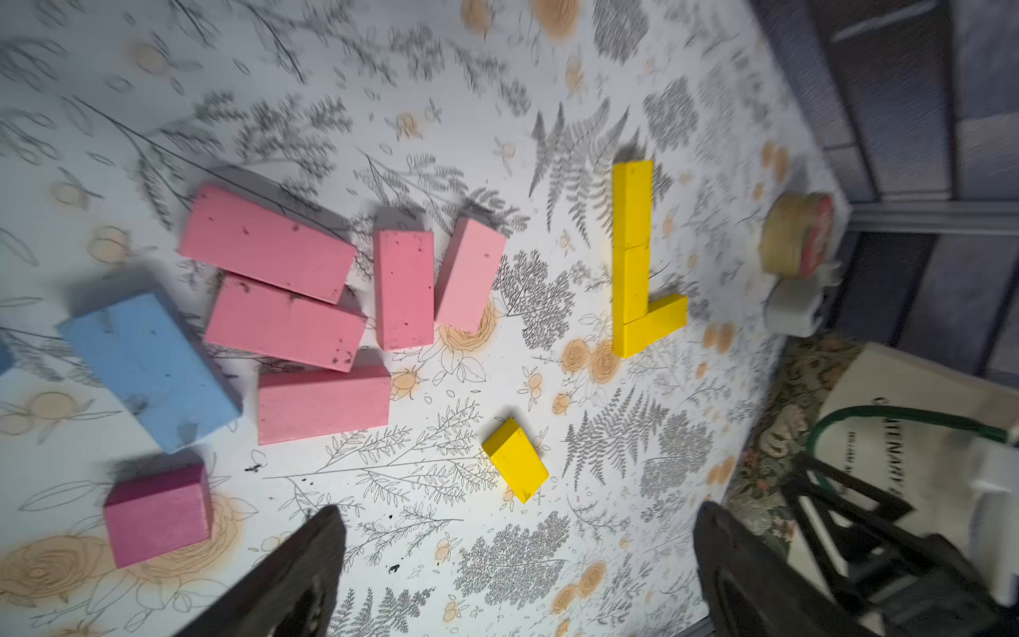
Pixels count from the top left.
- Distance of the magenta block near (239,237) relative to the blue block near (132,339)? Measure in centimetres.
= 5
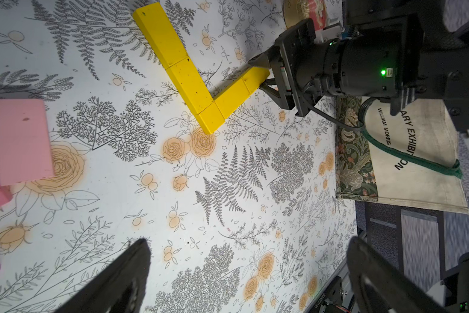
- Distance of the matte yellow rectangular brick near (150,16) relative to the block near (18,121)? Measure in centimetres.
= 14
